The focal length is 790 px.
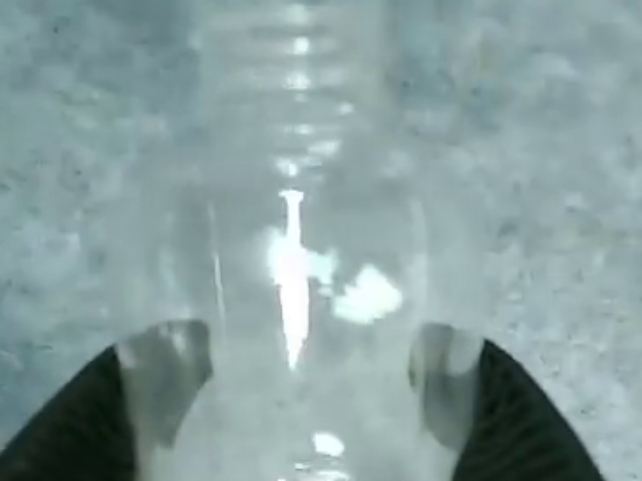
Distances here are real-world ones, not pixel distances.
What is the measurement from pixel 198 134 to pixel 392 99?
35mm

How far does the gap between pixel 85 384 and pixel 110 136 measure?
5.7 cm

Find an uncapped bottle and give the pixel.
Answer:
[293,212]

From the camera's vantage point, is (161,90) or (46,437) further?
(161,90)

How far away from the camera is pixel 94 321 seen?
0.566ft

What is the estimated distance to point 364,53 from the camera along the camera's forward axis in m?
0.130

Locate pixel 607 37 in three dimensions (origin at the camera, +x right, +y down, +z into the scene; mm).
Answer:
(48, -34, 131)

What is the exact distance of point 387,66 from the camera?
132mm

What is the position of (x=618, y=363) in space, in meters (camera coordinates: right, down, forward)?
(0.061, 0.025, 0.165)

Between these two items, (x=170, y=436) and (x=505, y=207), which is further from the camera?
(x=505, y=207)

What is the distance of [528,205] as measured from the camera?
14.8cm

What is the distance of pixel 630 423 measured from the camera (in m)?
0.173

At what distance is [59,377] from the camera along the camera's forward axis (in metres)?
0.181

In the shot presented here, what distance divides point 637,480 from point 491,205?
7.9cm

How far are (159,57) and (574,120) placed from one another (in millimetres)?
74

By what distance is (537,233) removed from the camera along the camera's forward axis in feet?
0.496

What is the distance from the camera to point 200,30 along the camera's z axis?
13.6 cm

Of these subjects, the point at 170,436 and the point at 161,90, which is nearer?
the point at 170,436
